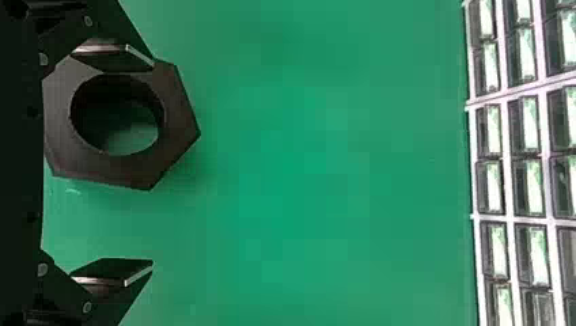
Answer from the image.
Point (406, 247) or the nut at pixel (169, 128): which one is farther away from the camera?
Point (406, 247)

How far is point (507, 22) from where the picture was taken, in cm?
39.4 cm

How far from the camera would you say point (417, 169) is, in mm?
380 mm

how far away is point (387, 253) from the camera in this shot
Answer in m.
0.346 m

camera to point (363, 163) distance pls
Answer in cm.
34.2 cm

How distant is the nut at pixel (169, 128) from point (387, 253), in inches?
11.0 in

